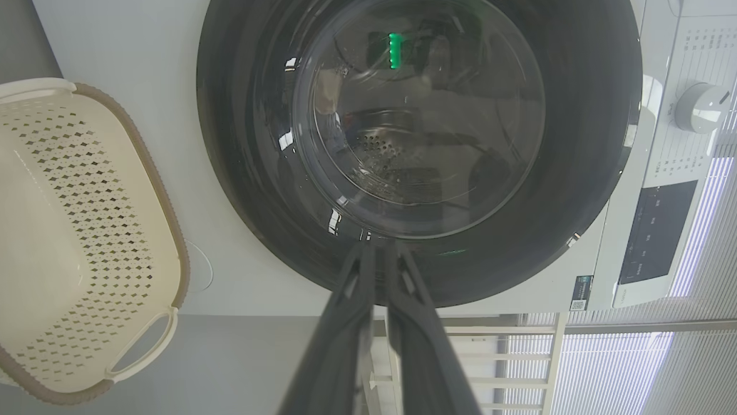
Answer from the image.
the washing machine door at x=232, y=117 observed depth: 402mm
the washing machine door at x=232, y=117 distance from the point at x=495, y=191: 324mm
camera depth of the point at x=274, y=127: 413mm
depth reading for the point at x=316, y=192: 452mm
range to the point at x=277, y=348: 1050mm
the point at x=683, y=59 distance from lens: 343mm
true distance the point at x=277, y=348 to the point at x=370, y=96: 888mm
